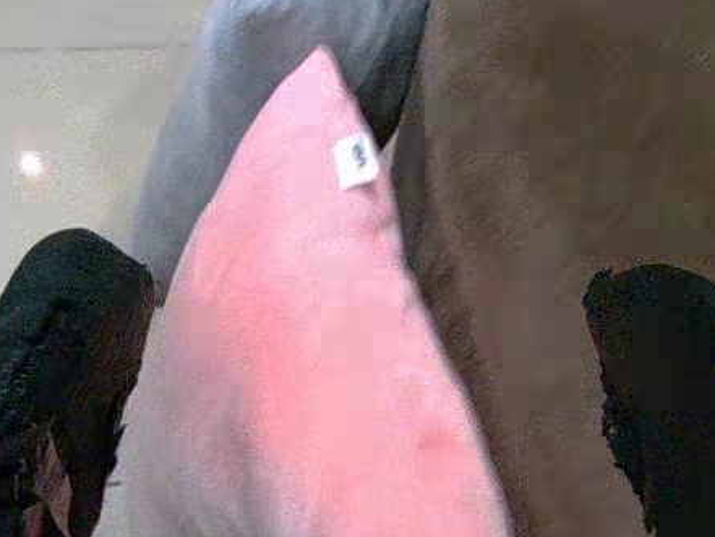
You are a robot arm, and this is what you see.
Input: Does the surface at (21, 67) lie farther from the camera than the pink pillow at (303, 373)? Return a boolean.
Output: True
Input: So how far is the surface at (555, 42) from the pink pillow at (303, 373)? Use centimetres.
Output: Approximately 17.8 centimetres.
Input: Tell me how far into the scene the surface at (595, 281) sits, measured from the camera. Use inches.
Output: Approximately 4.3 inches.
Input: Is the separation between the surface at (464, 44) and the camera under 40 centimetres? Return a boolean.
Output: True
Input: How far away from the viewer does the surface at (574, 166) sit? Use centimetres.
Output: Approximately 24.9 centimetres.
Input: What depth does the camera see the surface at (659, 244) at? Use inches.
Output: Approximately 8.9 inches.
